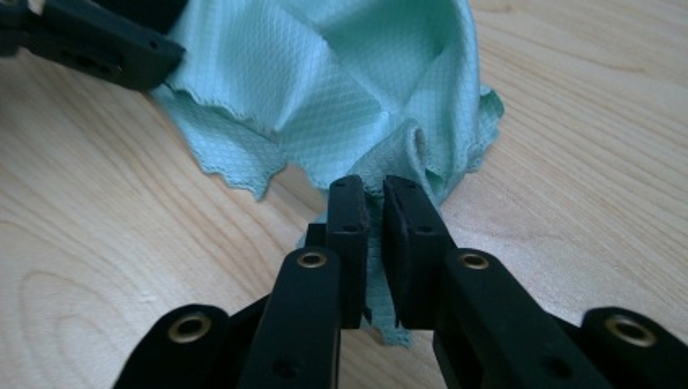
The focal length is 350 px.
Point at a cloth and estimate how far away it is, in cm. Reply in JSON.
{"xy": [383, 119], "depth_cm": 12.6}
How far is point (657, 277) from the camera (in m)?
0.12
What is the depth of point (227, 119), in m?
0.14
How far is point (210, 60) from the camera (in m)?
0.13
